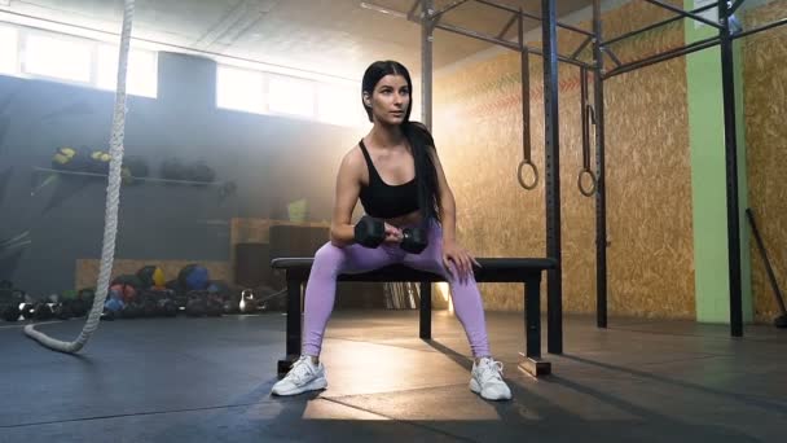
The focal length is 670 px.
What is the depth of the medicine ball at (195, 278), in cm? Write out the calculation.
Endpoints: (177, 279), (209, 279)
True size ≈ 31.2 cm
Size in the image = 209 − 177 = 32 px
Depth = focal length × true size / size in the image = 670 × 31.2 / 32 = 653.2 cm
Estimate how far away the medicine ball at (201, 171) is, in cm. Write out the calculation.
Endpoints: (189, 173), (215, 173)
True size ≈ 29.4 cm
Size in the image = 215 − 189 = 26 px
Depth = focal length × true size / size in the image = 670 × 29.4 / 26 = 757.6 cm
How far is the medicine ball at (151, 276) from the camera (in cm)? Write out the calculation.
Endpoints: (136, 276), (165, 276)
True size ≈ 27.7 cm
Size in the image = 165 − 136 = 29 px
Depth = focal length × true size / size in the image = 670 × 27.7 / 29 = 640.0 cm
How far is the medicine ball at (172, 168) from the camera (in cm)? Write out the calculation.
Endpoints: (159, 168), (185, 168)
True size ≈ 27.6 cm
Size in the image = 185 − 159 = 26 px
Depth = focal length × true size / size in the image = 670 × 27.6 / 26 = 711.2 cm
